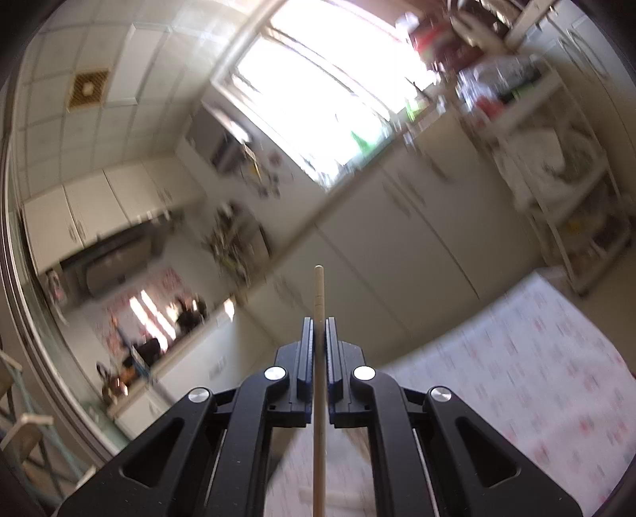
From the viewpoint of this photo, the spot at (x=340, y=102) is 129.9 cm away.
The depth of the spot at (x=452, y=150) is 58.4 cm.
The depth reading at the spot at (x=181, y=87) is 129.8 cm.
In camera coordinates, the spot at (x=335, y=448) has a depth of 31.1 cm.
